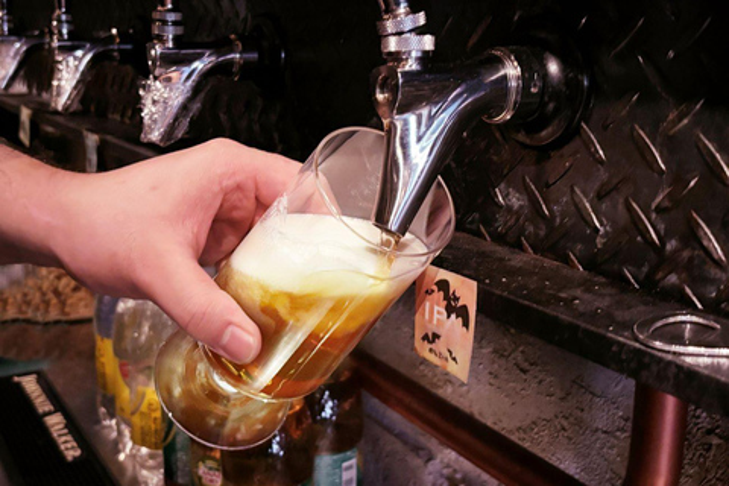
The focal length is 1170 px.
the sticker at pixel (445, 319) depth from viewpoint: 58.5 cm.
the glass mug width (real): 6.4 cm.
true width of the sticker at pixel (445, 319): 3.0 cm.
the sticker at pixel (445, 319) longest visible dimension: 5.3 cm.
